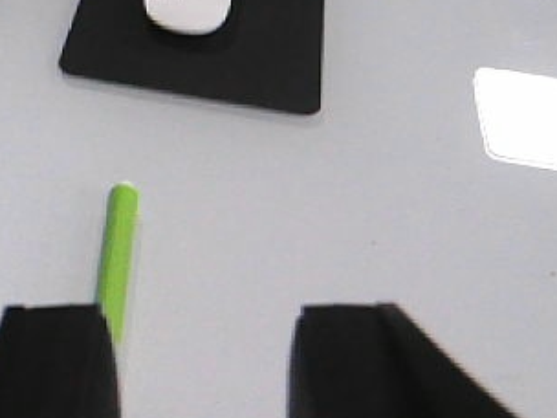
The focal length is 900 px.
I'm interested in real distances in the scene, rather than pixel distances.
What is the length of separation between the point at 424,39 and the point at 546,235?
0.167 m

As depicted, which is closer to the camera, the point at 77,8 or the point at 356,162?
the point at 356,162

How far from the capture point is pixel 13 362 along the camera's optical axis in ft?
0.333

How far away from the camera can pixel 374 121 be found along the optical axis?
0.560 m

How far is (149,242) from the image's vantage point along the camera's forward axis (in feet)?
1.537

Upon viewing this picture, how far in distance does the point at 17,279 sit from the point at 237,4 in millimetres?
261

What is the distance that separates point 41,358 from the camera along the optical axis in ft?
0.334

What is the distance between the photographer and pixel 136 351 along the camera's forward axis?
1.405ft

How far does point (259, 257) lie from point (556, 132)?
0.225m

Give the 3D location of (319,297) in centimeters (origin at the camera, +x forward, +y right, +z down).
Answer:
(47.0, 2.0, 4.5)

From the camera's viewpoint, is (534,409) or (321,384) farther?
(534,409)

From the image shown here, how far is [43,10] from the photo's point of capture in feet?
1.857

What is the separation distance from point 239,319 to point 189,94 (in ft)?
0.515

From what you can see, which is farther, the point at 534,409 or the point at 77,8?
the point at 77,8

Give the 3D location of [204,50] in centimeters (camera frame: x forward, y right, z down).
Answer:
(56.8, -4.7, -10.1)

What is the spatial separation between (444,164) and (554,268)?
84mm

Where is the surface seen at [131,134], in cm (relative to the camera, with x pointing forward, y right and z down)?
(51.4, -8.5, -4.2)

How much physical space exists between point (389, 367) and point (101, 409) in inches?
1.29

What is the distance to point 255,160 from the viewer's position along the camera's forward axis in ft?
1.705

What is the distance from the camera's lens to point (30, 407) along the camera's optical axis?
0.305ft

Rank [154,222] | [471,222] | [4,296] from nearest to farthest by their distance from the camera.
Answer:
[4,296] < [154,222] < [471,222]

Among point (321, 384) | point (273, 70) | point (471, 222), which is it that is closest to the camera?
point (321, 384)

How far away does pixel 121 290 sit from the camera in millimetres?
435
